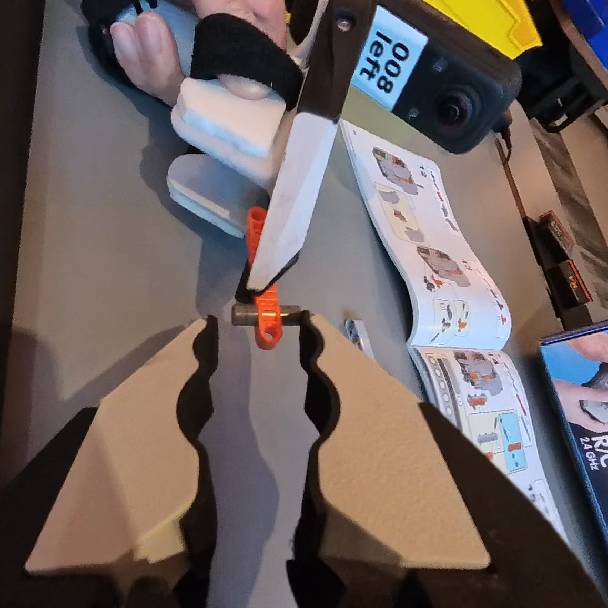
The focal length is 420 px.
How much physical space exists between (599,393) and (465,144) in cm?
21.8

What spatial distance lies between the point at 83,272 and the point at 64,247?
11mm

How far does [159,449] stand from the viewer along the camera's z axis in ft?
0.25

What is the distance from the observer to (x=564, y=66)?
217.2 centimetres

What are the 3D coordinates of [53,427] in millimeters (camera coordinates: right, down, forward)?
(-82, 41, 127)

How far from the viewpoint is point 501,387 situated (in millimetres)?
317

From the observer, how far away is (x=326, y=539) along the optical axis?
0.221 feet

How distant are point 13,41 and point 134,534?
0.599 ft

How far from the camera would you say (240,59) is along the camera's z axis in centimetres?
15.8

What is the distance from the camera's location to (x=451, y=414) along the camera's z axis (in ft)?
0.85

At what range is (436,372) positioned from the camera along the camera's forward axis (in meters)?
0.27

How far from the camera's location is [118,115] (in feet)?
0.66

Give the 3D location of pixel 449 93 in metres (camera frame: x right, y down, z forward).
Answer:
(0.070, -0.101, 0.232)

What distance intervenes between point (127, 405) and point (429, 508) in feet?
0.21

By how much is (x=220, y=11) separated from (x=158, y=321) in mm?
116

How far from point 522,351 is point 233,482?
31.7 centimetres

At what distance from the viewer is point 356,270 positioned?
27.5 centimetres

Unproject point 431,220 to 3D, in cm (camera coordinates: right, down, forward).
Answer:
(10.1, -6.4, 36.8)
